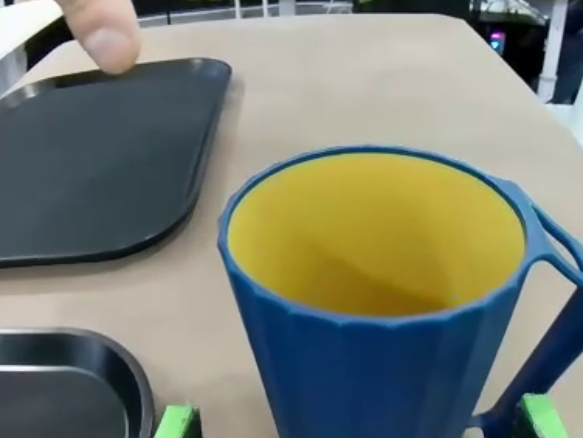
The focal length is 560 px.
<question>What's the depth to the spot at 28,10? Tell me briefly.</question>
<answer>112.5cm, roughly.</answer>
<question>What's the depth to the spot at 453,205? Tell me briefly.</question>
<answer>16.1cm, roughly.</answer>
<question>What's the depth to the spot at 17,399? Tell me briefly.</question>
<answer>23.6cm, roughly.</answer>
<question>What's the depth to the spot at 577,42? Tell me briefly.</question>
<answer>200.6cm, roughly.</answer>
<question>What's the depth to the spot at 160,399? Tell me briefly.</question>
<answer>23.8cm, roughly.</answer>
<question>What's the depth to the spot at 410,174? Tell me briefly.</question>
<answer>16.6cm, roughly.</answer>
